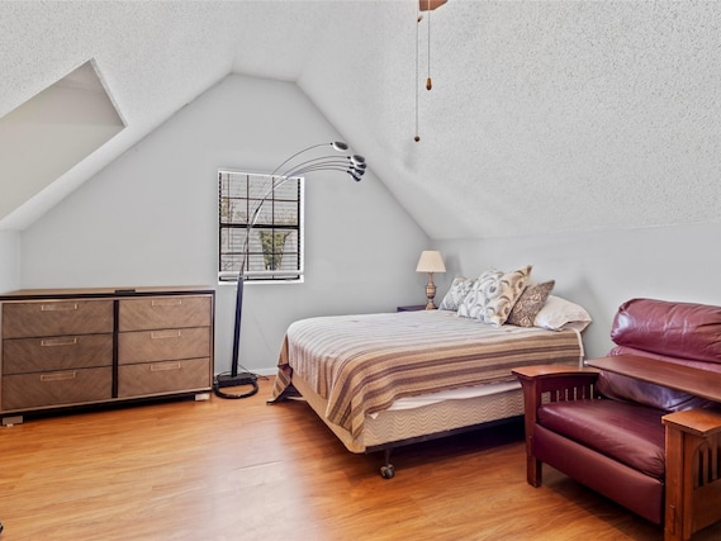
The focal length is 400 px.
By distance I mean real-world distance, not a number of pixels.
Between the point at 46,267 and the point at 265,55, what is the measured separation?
2702 mm

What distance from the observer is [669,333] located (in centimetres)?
215

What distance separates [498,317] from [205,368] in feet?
8.01

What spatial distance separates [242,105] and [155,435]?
10.2 ft

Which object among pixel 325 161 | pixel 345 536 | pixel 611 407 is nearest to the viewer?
pixel 345 536

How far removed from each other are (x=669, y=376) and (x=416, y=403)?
3.90 feet

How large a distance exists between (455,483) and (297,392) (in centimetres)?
168

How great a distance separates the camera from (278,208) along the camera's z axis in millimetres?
4307

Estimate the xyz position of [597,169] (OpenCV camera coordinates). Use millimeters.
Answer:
(1546, -664, 2686)

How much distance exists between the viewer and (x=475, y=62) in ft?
8.57

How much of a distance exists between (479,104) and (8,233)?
12.1 feet

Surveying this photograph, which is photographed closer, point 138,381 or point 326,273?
point 138,381

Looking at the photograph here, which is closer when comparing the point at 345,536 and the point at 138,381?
the point at 345,536

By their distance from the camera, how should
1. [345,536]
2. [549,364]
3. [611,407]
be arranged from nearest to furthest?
1. [345,536]
2. [611,407]
3. [549,364]

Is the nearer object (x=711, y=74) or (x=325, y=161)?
(x=711, y=74)

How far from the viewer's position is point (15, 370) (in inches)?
109

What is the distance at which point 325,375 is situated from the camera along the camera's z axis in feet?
8.05

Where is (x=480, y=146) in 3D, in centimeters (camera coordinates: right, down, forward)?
(93, -97, 316)

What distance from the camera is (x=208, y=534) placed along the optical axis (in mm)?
1726

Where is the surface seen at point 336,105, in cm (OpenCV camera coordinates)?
(-25, -167, 406)

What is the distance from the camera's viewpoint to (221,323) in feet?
12.9

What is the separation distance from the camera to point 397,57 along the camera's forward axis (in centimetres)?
304

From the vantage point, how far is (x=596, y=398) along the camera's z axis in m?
2.45
